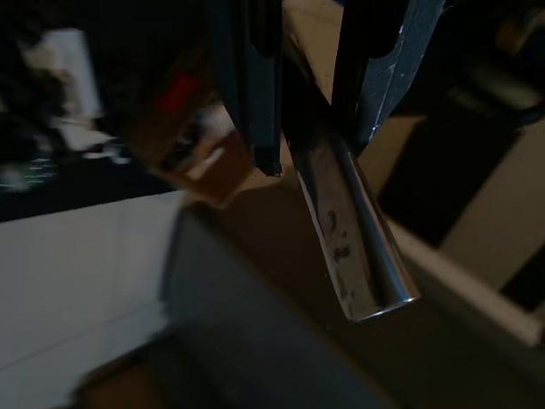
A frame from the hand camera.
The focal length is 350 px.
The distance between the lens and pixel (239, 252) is 33.8 inches.
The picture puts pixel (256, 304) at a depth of 32.1 inches.
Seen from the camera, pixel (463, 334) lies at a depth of 35.6 inches.
